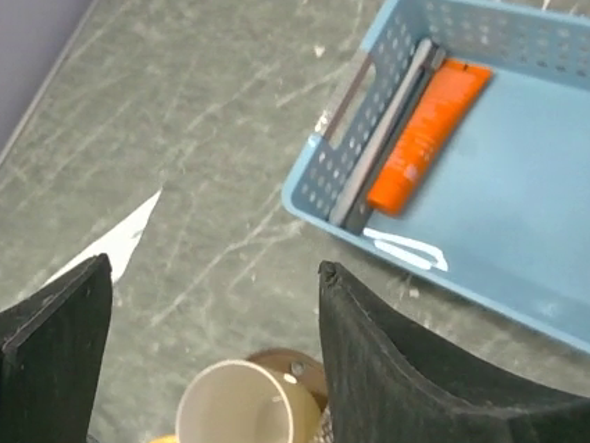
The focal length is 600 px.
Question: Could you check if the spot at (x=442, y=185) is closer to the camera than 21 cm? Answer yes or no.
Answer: No.

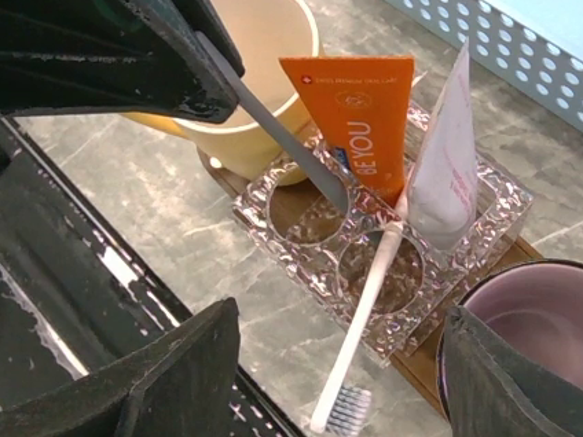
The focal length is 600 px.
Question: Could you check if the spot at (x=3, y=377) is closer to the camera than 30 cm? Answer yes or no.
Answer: No.

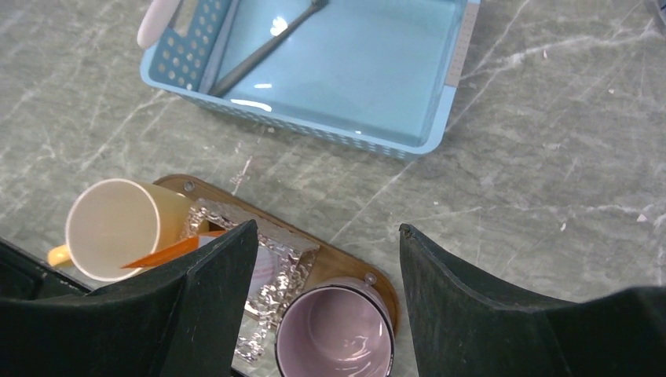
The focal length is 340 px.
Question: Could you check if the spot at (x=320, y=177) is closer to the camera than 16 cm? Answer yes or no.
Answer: No.

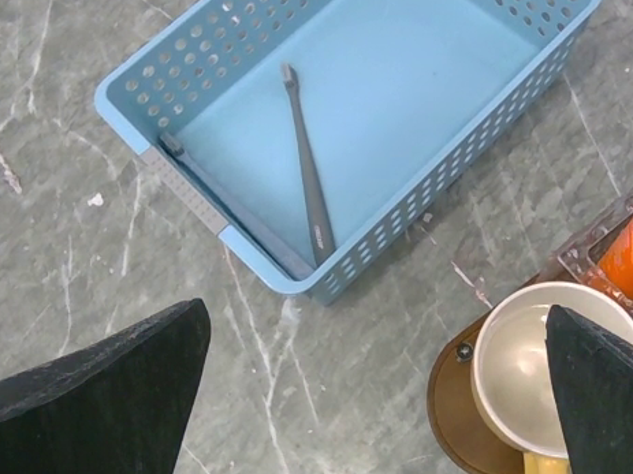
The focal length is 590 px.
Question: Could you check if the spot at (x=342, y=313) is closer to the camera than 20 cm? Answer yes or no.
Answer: No.

